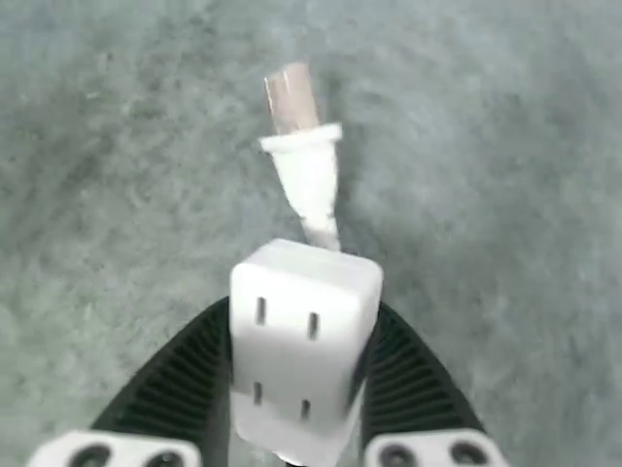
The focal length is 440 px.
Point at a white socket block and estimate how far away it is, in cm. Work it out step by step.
Location: (303, 313)
Edge pixels: (231, 341), (355, 364)
Apparent size = sqrt((355 - 231)^2 + (364 - 341)^2) = 126 px
True size: about 3.0 cm
Depth = focal length * true size / apparent size = 440 * 3.0 / 126 = 10.5 cm
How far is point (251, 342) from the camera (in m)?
0.105
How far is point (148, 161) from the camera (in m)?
0.130
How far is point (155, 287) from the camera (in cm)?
13.5
